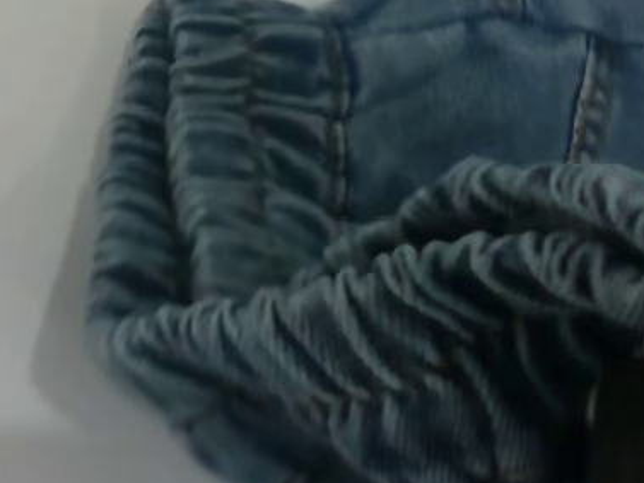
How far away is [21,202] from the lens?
250mm

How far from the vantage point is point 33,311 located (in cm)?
24.5

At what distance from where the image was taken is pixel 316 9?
30.7cm

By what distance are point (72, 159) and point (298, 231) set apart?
59mm

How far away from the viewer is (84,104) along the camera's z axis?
0.265 metres

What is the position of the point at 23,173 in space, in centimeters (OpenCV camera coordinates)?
(-7.2, -1.7, 25.2)

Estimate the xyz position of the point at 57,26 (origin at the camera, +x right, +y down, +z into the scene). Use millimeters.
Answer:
(-68, -56, 270)

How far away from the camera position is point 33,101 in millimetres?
259

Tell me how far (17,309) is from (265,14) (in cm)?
11.1

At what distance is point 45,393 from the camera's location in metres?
0.241

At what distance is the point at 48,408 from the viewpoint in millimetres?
240

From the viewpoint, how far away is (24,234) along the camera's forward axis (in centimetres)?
24.8

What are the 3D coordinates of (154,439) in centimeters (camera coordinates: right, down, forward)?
(-4.0, 4.7, 25.1)

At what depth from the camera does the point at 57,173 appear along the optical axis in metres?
0.256
